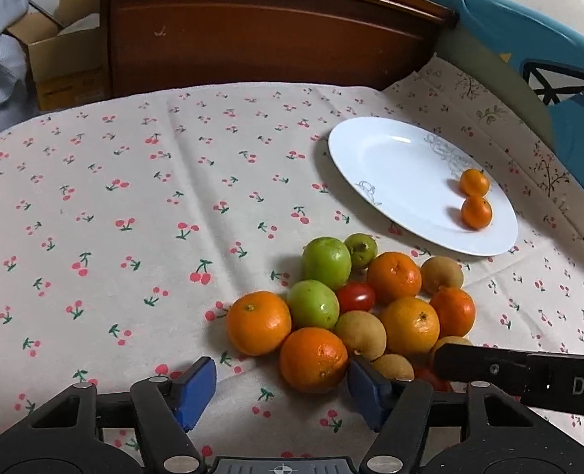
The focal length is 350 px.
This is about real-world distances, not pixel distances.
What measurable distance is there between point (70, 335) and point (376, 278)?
0.176 meters

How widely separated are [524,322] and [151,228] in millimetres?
282

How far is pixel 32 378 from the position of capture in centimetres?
13.0

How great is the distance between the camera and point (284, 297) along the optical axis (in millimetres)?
198

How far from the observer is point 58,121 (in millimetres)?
283

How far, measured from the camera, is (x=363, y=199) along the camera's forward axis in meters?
0.280

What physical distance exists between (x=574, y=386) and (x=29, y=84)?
0.693 metres

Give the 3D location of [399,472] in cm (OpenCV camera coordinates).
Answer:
(2.1, 4.4, 5.3)

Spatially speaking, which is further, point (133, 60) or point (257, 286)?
point (133, 60)

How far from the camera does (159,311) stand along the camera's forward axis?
0.577 feet

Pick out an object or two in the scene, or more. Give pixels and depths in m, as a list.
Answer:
- open cardboard box [60,66]: 0.407 m
- white plate [376,159]: 0.326 m
- dark wooden headboard [265,38]: 0.387 m
- orange [315,358]: 0.149 m
- cloth [74,214]: 0.211 m

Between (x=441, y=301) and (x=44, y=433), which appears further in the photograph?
(x=441, y=301)

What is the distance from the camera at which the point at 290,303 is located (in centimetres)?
17.3

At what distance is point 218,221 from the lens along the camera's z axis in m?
0.228

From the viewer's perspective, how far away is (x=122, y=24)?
314mm

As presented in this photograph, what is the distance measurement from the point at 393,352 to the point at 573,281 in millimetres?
262

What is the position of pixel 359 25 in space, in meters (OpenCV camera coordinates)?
(0.090, -0.288, 0.400)

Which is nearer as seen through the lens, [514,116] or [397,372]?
[397,372]
